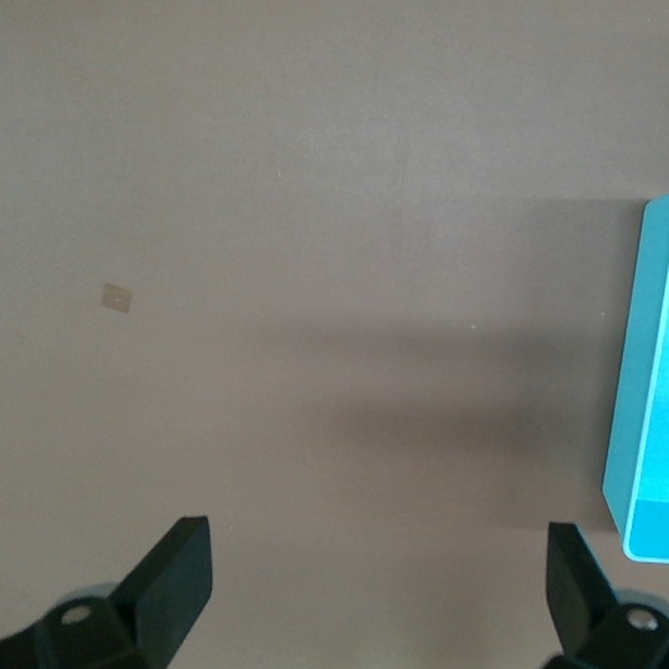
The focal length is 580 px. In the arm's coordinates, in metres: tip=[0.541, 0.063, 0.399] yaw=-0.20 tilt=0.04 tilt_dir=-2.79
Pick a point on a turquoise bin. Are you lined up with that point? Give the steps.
Turquoise bin: at (640, 368)
Going straight down, the gripper lands at: (421, 331)
Offset right in the picture ≈ 0.192 m
Offset up in the picture ≈ -0.025 m
Picture right, in the arm's axes = (cos(yaw), sin(yaw)) = (cos(-0.20), sin(-0.20)) = (0.980, -0.199)
Picture up, in the arm's axes = (-sin(yaw), cos(yaw)) = (0.199, 0.980)
Move = offset right × picture right + offset up × picture up = 0.192 × (0.980, -0.199) + (-0.025) × (0.199, 0.980) = (0.183, -0.063) m
Goal = tip + move = (0.541, 0.063) + (0.183, -0.063) = (0.724, 0.000) m
Distance to move = √(0.183² + (-0.063)²) = 0.194 m
Lined up (within 0.02 m)? 0.194 ≥ 0.02, so no
